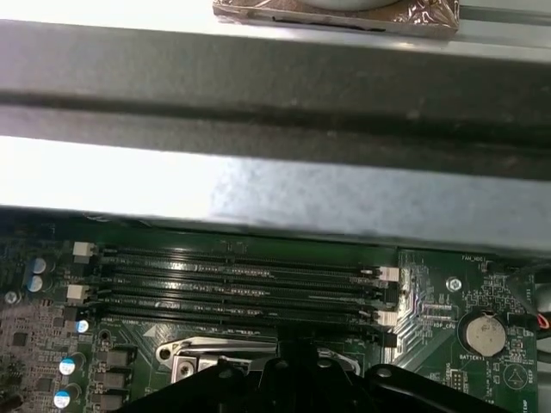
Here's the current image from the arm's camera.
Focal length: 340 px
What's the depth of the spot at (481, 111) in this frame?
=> approximately 3.2cm
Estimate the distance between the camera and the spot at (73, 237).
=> approximately 18.0cm
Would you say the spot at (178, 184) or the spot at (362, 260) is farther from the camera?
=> the spot at (362, 260)
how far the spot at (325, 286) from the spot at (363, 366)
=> approximately 4.5cm
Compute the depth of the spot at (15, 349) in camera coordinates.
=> approximately 17.1cm
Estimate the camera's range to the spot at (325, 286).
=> approximately 17.5cm
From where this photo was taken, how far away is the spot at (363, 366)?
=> approximately 17.2cm
